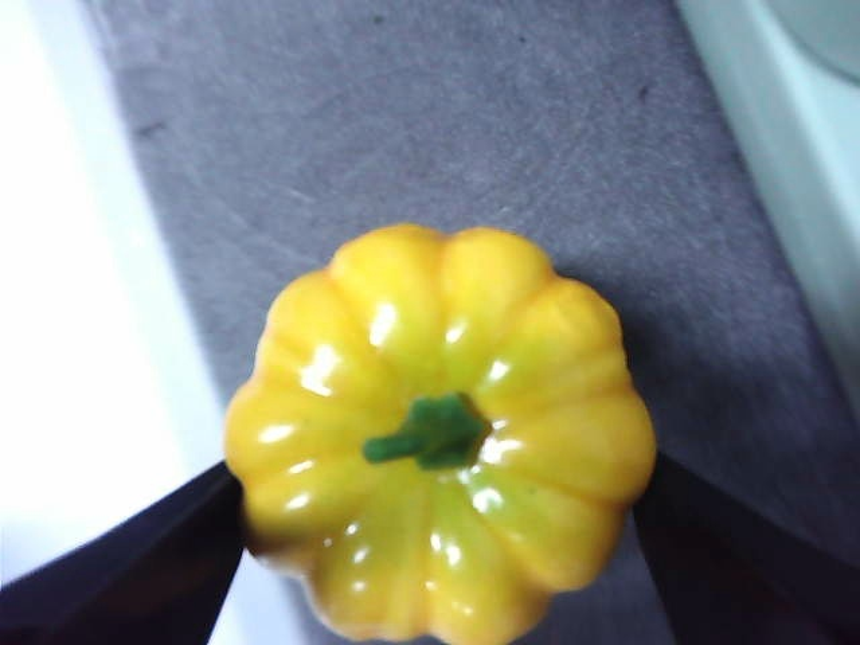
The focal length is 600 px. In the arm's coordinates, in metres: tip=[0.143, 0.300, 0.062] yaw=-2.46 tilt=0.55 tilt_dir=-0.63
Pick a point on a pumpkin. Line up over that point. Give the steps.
Pumpkin: pixel (438, 429)
Spot straight below the gripper: (445, 465)
Error right in the picture ≈ 0.003 m
Error up in the picture ≈ 0.007 m
Picture right, in the arm's axes = (cos(yaw), sin(yaw)) = (cos(-2.46), sin(-2.46)) = (-0.777, -0.630)
Picture up, in the arm's axes = (-sin(yaw), cos(yaw)) = (0.630, -0.777)
Move = error right · picture right + error up · picture up = 0.003 · (-0.777, -0.630) + 0.007 · (0.630, -0.777) = (0.002, -0.007) m
Target = tip + move = (0.143, 0.300) + (0.002, -0.007) = (0.145, 0.293) m
Distance to move = √(0.002² + (-0.007)²) = 0.007 m
Already lined up (within 0.02 m)? 0.007 < 0.02, so yes
